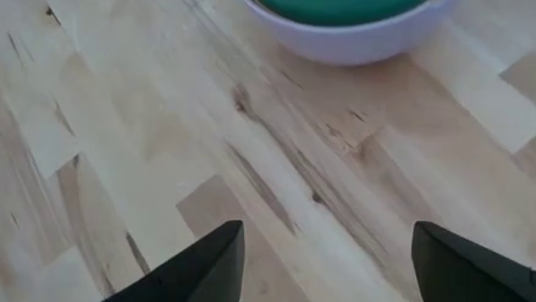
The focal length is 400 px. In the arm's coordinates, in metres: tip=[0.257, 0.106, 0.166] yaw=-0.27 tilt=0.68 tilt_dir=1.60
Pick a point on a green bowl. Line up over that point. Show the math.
Green bowl: pixel (331, 10)
Going straight down, the gripper lands at: (369, 271)
Offset right in the picture ~ -0.009 m
Offset up in the picture ~ 0.144 m
Picture right, in the arm's axes = (cos(yaw), sin(yaw)) = (cos(-0.27), sin(-0.27)) = (0.964, -0.267)
Picture up, in the arm's axes = (-sin(yaw), cos(yaw)) = (0.267, 0.964)
Move = offset right * picture right + offset up * picture up = -0.009 * (0.964, -0.267) + 0.144 * (0.267, 0.964) = (0.030, 0.141) m
Target = tip + move = (0.257, 0.106) + (0.030, 0.141) = (0.287, 0.247) m
Distance to move = sqrt(0.030**2 + 0.141**2) = 0.144 m
Already lined up (within 0.02 m)? 0.144 >= 0.02, so no
